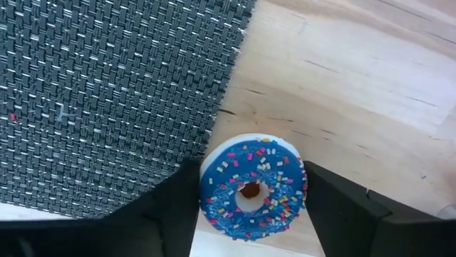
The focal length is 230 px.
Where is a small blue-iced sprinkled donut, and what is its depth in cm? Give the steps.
Pixel: (255, 160)
Edge pixels: (200, 187), (306, 187)
Size in the image = 306 - 200 = 106 px
True size ≈ 4.3 cm
Distance from the camera = focal length · true size / size in the image = 230 · 4.3 / 106 = 9.3 cm
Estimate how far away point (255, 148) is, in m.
0.088
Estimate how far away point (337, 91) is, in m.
0.098
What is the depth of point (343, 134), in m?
0.106
